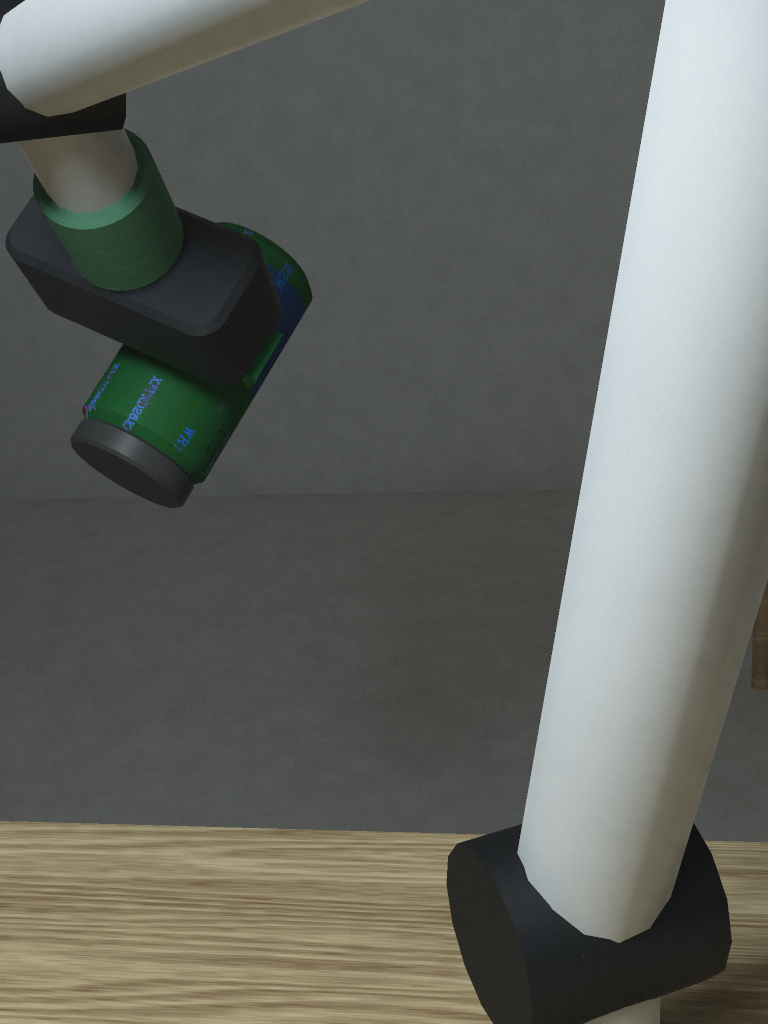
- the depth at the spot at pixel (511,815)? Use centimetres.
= 202
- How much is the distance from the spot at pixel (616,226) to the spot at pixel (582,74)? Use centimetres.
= 33
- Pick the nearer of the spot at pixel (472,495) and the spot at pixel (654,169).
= spot at pixel (654,169)
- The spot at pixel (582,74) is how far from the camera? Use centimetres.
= 284
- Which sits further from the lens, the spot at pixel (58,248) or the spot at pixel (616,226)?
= spot at pixel (616,226)
